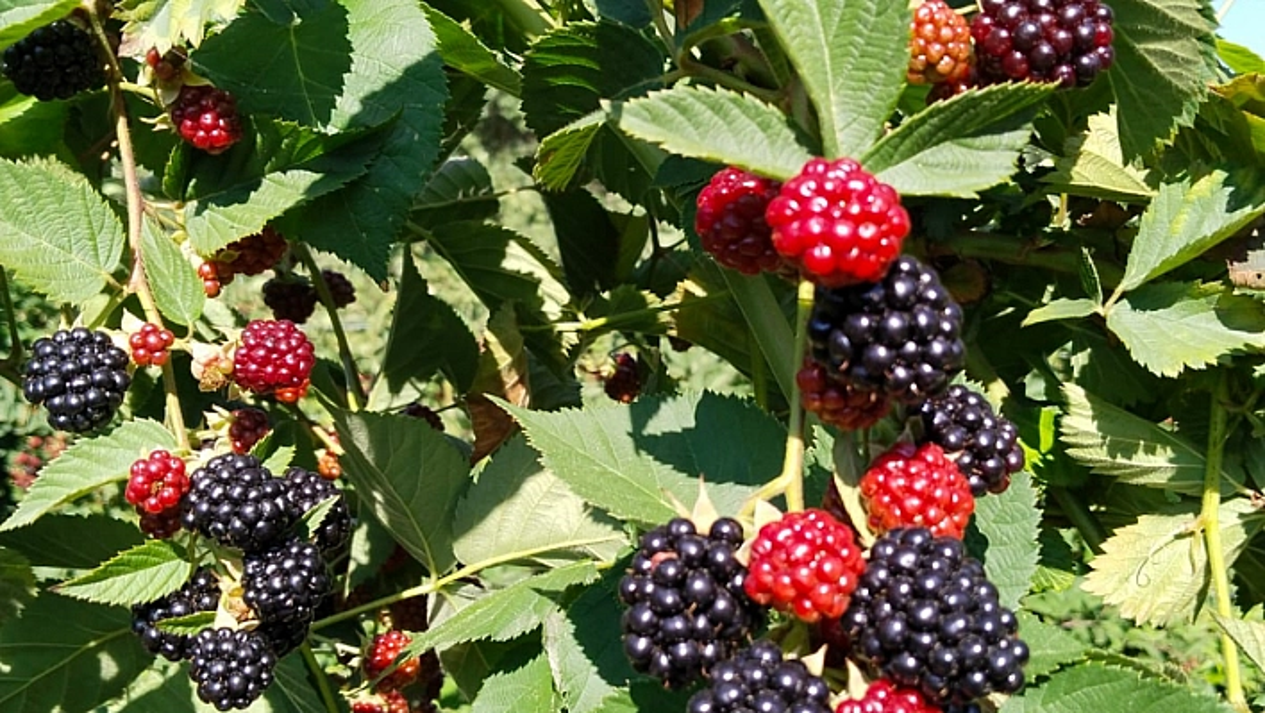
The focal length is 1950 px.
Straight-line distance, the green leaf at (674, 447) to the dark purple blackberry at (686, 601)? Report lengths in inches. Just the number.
2.6
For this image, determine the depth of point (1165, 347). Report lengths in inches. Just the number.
14.5
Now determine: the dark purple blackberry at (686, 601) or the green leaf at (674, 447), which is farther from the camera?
green leaf
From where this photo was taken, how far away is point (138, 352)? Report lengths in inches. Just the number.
15.6
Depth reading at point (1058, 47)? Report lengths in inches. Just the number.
12.8
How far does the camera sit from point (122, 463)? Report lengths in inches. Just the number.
15.3
